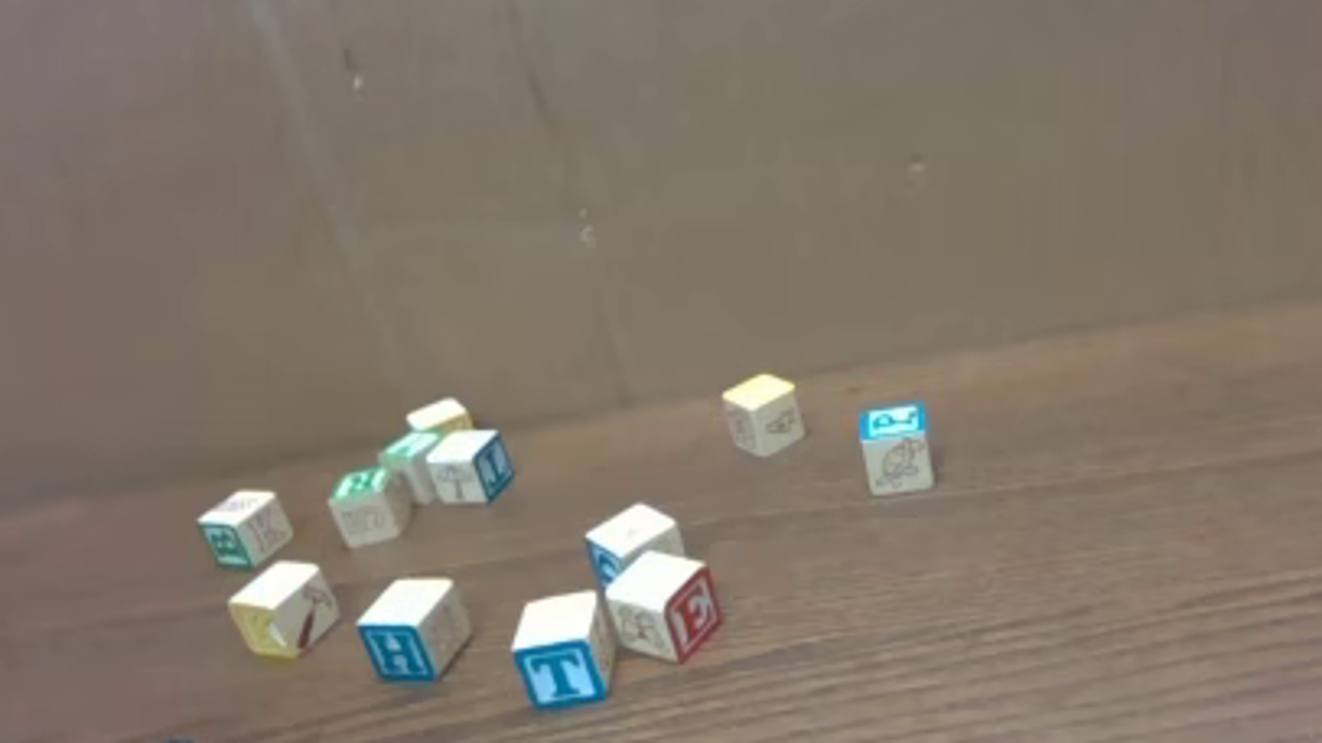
**Question:** How far should the jaws open to grab the cream cube seen at x=284, y=607?
**Answer:** ~4.3 centimeters.

**Question:** How wide is the blue-faced cube seen at x=561, y=640, so I know how far to open the claw?
**Answer:** ~3.8 centimeters.

**Question:** How far away does the cream cube seen at x=284, y=607 sit from the point where this was shot?
**Answer:** ~46.9 centimeters.

